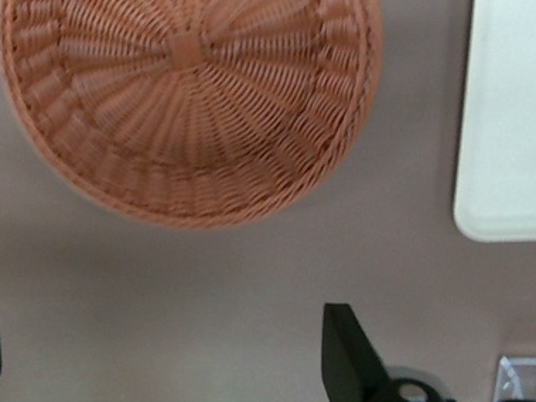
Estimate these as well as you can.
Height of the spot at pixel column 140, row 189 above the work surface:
4 cm.
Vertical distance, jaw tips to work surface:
33 cm.
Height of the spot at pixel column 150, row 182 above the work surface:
3 cm.
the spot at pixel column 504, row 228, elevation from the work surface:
0 cm.
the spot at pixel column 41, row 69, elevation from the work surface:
3 cm.
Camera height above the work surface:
46 cm.
